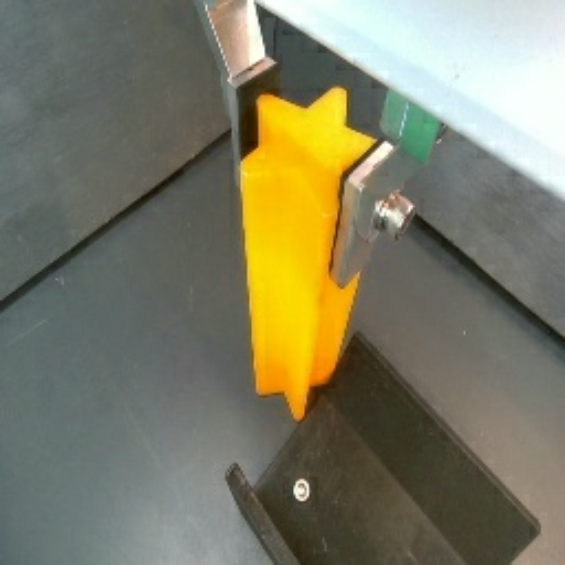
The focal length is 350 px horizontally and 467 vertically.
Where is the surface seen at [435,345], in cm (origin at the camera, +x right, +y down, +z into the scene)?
(12.0, 3.4, 25.8)

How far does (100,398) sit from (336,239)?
0.196m

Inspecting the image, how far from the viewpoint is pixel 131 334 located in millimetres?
260

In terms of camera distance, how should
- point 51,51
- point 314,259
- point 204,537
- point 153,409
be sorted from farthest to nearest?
1. point 51,51
2. point 153,409
3. point 204,537
4. point 314,259

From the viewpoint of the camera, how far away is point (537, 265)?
25.6 centimetres

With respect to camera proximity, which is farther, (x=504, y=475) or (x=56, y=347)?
(x=56, y=347)

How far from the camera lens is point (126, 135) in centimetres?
30.0

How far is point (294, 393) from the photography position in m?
0.215

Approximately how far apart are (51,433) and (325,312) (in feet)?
0.640

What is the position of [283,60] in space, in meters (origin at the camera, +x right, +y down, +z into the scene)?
(0.008, -0.174, 0.356)

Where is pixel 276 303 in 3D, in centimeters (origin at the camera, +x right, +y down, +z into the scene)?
(0.1, 0.7, 17.6)

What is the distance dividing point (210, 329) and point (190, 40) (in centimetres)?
20.7

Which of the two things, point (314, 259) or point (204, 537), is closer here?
point (314, 259)

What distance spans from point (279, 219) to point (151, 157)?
22.0cm

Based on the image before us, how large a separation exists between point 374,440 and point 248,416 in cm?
8.3

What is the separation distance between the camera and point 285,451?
0.220 metres

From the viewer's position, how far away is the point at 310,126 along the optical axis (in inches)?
5.33

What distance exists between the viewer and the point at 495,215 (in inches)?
10.61

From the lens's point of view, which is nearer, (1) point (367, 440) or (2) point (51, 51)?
(1) point (367, 440)

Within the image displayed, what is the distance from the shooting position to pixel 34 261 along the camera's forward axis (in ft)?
0.892

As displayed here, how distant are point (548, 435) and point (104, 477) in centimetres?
29.2

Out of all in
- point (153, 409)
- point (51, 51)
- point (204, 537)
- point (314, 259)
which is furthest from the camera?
point (51, 51)

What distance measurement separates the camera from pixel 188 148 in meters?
0.329
